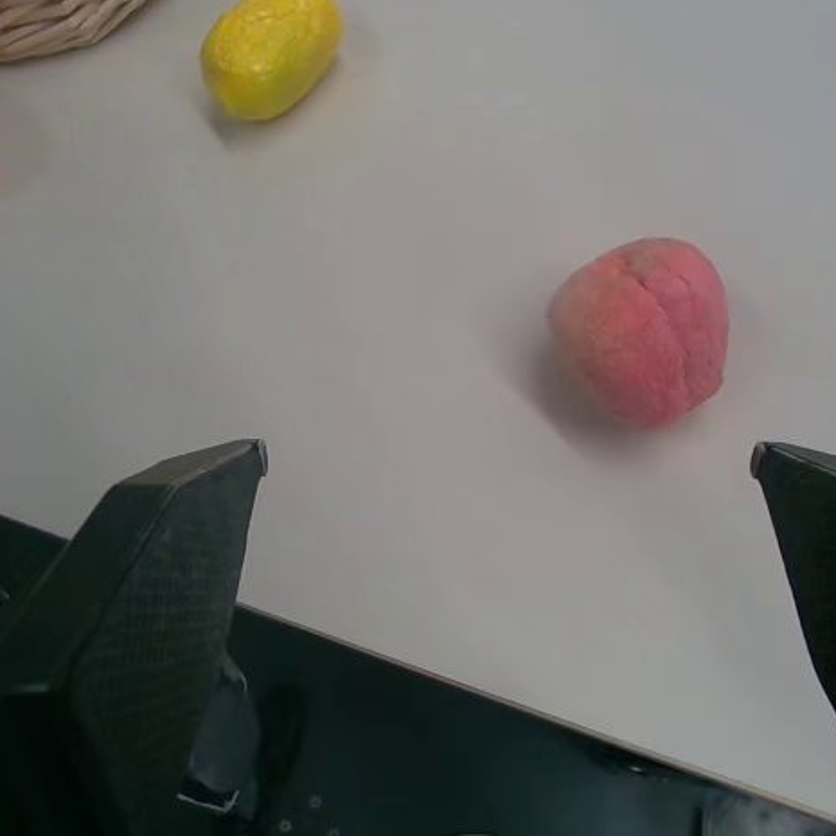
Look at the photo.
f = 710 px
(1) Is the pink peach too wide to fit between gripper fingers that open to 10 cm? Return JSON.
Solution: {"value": false}
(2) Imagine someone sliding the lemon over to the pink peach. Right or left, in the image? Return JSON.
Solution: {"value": "right"}
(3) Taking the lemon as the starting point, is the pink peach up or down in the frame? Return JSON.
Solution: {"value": "down"}
